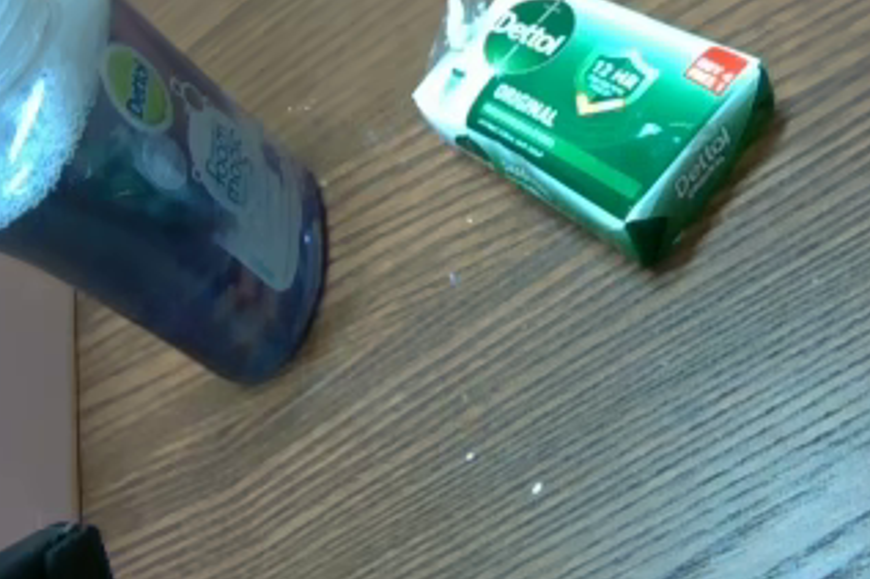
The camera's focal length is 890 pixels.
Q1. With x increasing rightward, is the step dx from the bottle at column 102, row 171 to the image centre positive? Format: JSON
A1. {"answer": "yes"}

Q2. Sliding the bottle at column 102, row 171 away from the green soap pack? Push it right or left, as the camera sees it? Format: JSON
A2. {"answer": "left"}

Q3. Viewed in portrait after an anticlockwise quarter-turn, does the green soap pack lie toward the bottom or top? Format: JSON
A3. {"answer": "top"}

